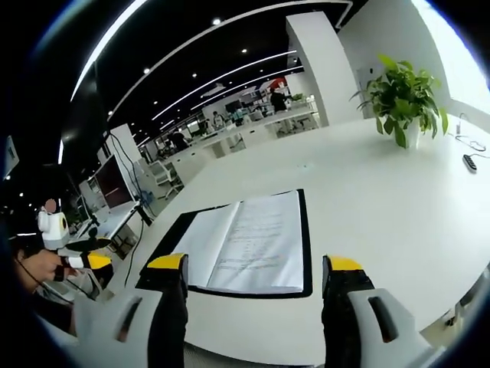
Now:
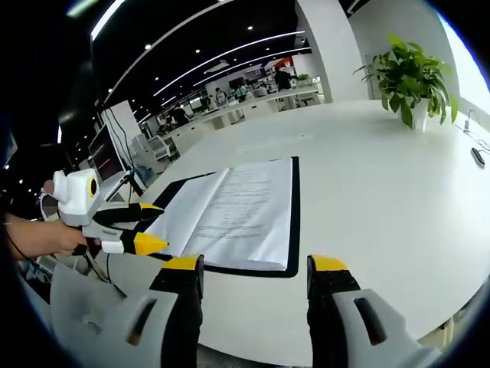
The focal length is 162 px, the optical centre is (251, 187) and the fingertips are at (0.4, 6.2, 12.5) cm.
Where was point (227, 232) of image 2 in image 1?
[249, 264]
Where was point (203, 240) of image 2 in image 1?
[227, 271]
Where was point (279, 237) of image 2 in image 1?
[295, 265]
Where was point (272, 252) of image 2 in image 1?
[291, 278]
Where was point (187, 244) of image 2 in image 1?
[211, 276]
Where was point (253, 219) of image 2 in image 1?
[270, 251]
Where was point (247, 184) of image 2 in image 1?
[260, 218]
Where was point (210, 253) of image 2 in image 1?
[235, 282]
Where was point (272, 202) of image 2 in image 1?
[285, 234]
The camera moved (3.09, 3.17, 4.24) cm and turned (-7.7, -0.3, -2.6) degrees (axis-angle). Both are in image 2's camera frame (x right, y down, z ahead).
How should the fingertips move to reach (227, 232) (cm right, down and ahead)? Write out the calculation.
In image 1: (249, 264)
Lens distortion: small
Without the rotation = (249, 264) rotated by (7.7, 0.3, 2.6) degrees = (247, 239)
Disparity in x = 247 − 227 = 20 px
Pixels from centre = 247 − 251 = -4 px
Depth = (focal length × move right − pixels from centre × move ahead) ÷ disparity = (162 × 3.09 − (-4) × 4.24) ÷ 20 = (500.58 − (-16.96)) ÷ 20 = 517.54 ÷ 20 = 25.9 cm
Right of the camera ≈ -3.9 cm
Down from the camera ≈ 7.5 cm
Offset = (right, down, depth) − fingertips = (-3.9, 7.5, 25.9) − (0.4, 6.2, 12.5) = (-4.3, 1.3, 13.4) cm
Between the fingers? no
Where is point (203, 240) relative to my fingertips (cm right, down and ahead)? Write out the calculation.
In image 1: (227, 271)
Lens distortion: small
Without the rotation = (227, 271) rotated by (7.7, 0.3, 2.6) degrees = (226, 244)
Disparity in x = 226 − 203 = 23 px
Pixels from centre = 226 − 251 = -25 px
Depth = (focal length × move right − pixels from centre × move ahead) ÷ disparity = (162 × 3.09 − (-25) × 4.24) ÷ 23 = (500.58 − (-106)) ÷ 23 = 606.58 ÷ 23 = 26.4 cm
Right of the camera ≈ -8.4 cm
Down from the camera ≈ 9.2 cm
Offset = (right, down, depth) − fingertips = (-8.4, 9.2, 26.4) − (0.4, 6.2, 12.5) = (-8.8, 3.0, 13.9) cm
Between the fingers? no
